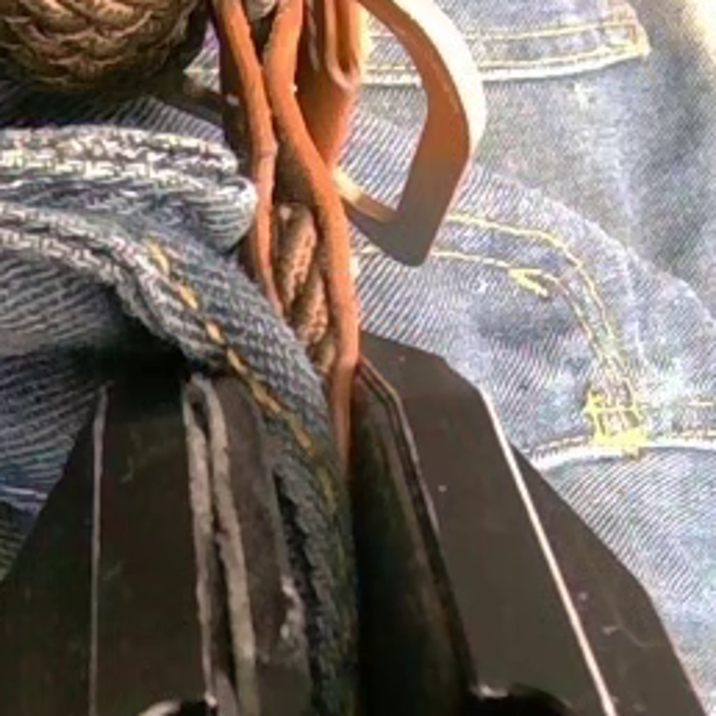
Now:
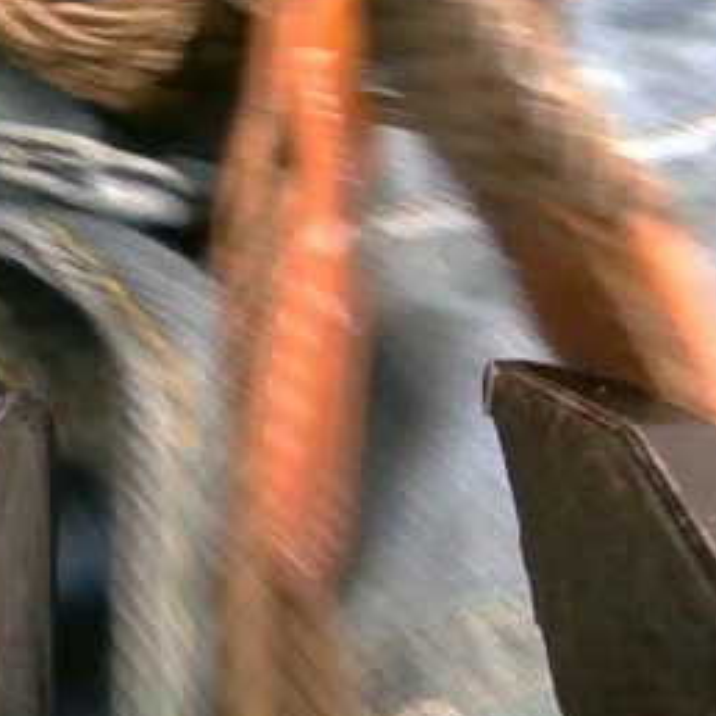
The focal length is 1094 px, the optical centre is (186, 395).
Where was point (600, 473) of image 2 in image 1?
on the gripper
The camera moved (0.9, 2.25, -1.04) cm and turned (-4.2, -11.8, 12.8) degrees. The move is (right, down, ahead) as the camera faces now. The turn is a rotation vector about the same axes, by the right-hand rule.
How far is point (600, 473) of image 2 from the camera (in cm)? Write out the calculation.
Same point in image 1: it moves with the camera, so can't triangulate
Depth ≈ 8.1 cm
